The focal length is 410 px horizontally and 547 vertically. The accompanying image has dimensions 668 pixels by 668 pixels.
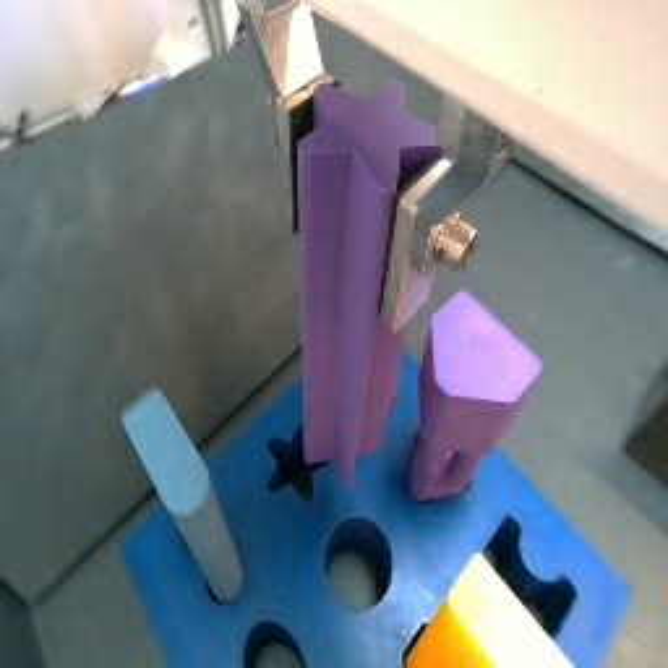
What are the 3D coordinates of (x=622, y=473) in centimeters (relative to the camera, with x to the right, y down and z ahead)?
(24.9, 8.6, 34.0)

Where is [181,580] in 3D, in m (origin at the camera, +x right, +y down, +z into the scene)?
(-0.089, 0.112, 0.249)

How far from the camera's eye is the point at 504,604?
5.92 inches

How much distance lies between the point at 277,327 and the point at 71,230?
0.171 m

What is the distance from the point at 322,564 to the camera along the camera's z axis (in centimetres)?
25.4

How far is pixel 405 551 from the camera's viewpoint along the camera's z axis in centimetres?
25.8

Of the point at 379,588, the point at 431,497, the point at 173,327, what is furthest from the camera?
the point at 173,327

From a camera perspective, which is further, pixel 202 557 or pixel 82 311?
pixel 82 311

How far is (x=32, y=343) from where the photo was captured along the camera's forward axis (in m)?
0.276

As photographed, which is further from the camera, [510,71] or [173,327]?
[173,327]

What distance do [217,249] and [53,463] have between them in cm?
17.0

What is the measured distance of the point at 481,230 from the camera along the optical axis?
493 millimetres

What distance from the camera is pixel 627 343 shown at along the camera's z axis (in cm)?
41.0

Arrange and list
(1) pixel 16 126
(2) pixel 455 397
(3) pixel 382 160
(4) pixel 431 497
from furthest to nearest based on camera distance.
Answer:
(1) pixel 16 126
(4) pixel 431 497
(2) pixel 455 397
(3) pixel 382 160

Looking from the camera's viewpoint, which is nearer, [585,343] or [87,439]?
[87,439]

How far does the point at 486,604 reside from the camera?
0.493ft

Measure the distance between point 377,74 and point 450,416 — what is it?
345 millimetres

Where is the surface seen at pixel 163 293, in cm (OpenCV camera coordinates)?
(-12.9, -2.6, 32.2)

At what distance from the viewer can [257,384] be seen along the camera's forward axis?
1.208 feet

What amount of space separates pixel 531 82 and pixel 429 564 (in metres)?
0.234

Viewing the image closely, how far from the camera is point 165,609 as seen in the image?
24.1 centimetres

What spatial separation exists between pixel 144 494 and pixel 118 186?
179mm

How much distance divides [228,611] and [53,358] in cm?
17.8
